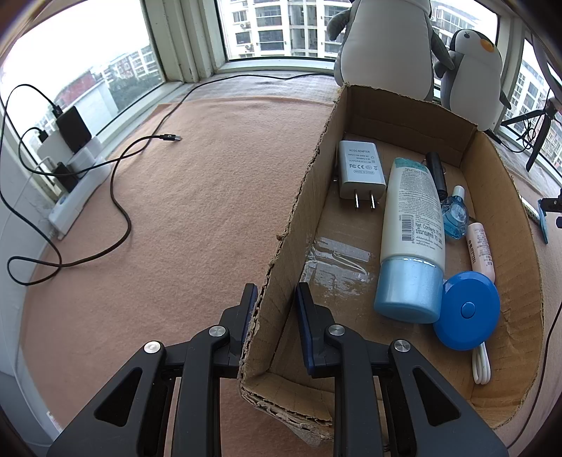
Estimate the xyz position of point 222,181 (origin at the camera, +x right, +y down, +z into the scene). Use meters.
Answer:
(-0.052, -0.050, 0.196)

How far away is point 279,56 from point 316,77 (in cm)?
12.5

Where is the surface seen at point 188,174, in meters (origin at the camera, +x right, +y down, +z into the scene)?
(-0.094, -0.062, 0.208)

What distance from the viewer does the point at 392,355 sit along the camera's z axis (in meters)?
0.060

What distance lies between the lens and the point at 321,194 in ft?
0.467

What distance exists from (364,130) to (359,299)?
0.603ft

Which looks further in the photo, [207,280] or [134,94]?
[134,94]

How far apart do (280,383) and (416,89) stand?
40.6 cm

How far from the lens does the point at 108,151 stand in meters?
0.267

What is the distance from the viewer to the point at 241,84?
1.152ft

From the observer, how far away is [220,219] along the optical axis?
0.566 feet

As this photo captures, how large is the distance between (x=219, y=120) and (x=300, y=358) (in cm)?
29.3

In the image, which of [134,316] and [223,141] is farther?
[223,141]

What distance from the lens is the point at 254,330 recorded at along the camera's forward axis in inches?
2.68

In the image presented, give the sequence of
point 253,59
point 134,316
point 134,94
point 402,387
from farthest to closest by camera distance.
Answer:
point 253,59, point 134,94, point 134,316, point 402,387

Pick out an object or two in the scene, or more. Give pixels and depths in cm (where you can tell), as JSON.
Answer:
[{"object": "blue round tape measure", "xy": [465, 311]}, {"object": "lotion tube", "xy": [413, 232], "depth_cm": 11.2}, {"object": "pink tube", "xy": [481, 250]}, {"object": "cardboard box", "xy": [292, 225], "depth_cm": 9.1}, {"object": "small blue bottle", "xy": [455, 214], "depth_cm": 13.3}, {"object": "power strip", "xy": [77, 197]}]

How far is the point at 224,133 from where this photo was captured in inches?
9.57

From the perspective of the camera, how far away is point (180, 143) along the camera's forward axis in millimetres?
244
